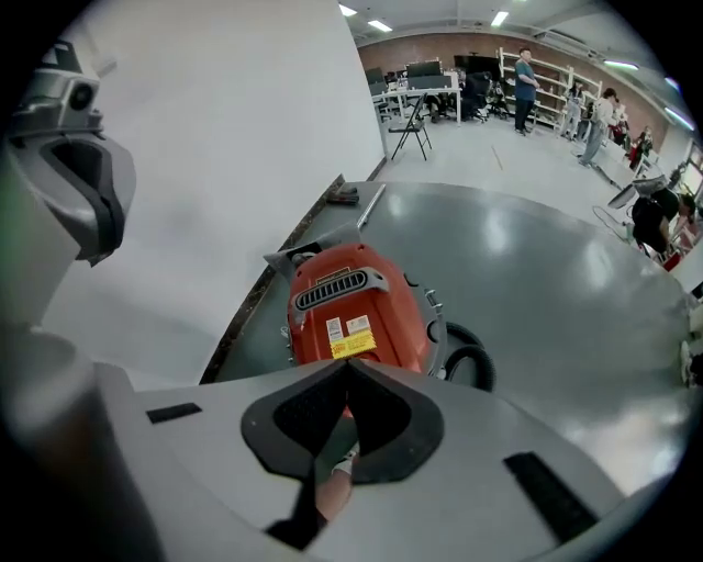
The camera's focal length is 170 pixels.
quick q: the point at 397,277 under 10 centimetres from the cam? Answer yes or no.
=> no
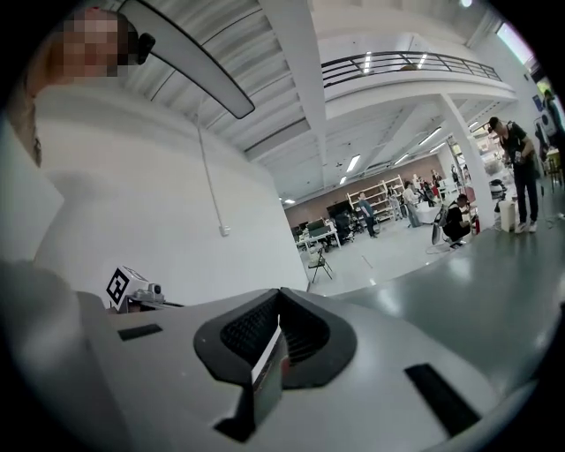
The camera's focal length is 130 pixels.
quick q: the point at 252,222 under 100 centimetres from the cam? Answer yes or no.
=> no
